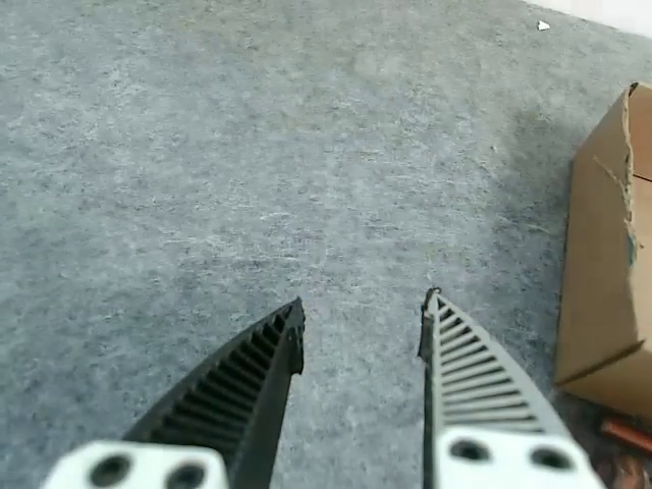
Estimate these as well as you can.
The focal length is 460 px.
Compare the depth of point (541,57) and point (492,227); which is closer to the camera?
It's point (492,227).
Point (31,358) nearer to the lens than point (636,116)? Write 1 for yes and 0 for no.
1
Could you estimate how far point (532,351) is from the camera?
It's 200 mm away.
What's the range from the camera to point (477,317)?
It's about 205 mm away.
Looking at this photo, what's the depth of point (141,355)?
Point (141,355) sits about 176 mm away.
